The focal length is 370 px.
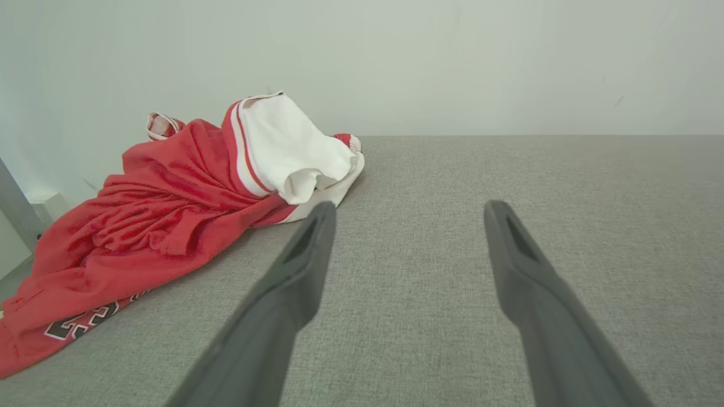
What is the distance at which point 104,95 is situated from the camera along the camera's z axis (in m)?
0.739

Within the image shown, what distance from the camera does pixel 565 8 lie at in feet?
1.681

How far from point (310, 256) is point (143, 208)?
26.0cm

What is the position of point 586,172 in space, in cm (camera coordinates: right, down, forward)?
(22.1, -3.1, 33.8)

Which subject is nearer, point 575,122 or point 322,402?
point 322,402

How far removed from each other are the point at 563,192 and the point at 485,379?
0.198 meters

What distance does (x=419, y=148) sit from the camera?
0.435 m

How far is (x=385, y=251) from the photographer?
281mm

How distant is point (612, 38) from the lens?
51.6 centimetres

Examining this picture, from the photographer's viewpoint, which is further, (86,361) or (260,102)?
(260,102)

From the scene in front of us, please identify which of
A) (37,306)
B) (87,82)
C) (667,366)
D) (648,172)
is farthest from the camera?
(87,82)

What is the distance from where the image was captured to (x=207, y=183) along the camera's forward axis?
0.302 m

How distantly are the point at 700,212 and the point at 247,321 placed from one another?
35.4 cm

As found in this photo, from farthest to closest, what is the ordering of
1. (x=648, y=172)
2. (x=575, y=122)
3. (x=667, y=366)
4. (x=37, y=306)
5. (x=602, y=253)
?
(x=575, y=122) → (x=648, y=172) → (x=37, y=306) → (x=602, y=253) → (x=667, y=366)

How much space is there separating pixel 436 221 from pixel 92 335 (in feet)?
0.849

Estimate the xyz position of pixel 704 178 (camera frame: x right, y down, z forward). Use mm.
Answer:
(325, -24, 307)

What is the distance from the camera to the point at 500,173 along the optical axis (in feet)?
1.160

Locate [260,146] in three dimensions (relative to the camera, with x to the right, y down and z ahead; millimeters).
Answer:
(-76, -43, 290)

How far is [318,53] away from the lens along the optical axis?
2.038 feet

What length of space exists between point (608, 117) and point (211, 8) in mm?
681

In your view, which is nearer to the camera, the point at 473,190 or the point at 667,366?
the point at 667,366

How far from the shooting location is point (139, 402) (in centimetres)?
22.0

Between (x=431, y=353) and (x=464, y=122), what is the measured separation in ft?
1.629
